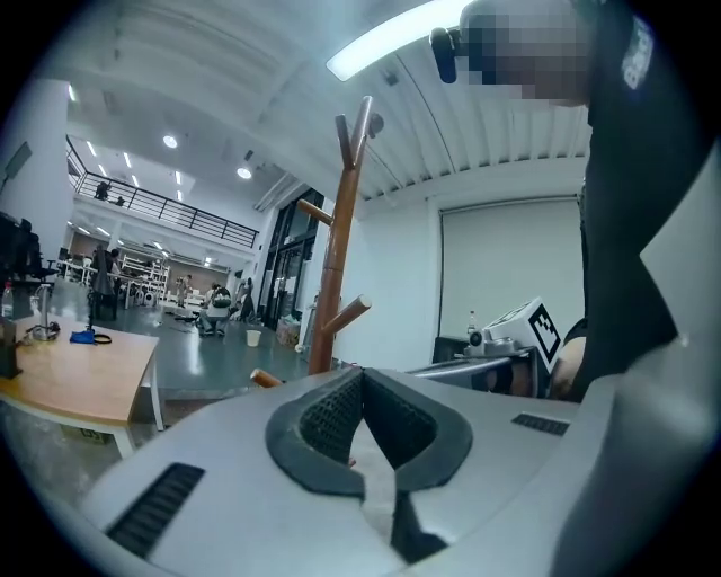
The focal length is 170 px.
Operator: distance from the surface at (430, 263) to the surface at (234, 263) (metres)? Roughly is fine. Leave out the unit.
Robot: 6.31
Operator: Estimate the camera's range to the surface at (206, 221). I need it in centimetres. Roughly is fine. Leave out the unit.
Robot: 412
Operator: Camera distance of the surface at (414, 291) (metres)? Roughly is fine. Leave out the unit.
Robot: 1.90
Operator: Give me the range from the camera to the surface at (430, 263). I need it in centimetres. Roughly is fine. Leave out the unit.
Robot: 183
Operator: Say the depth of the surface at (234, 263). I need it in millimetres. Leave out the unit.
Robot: 5254
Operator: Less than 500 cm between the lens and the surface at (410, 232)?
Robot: Yes.
